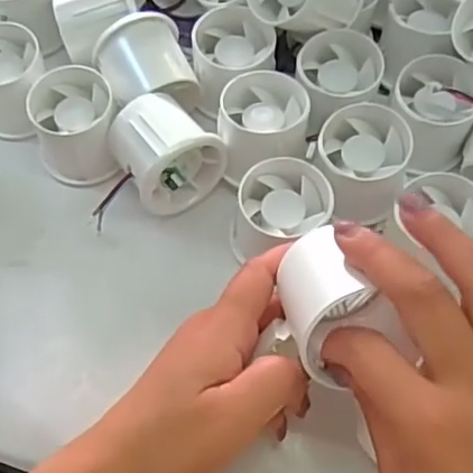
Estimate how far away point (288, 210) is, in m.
0.357
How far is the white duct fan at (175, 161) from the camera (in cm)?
39.1
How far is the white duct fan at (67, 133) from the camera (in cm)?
40.9
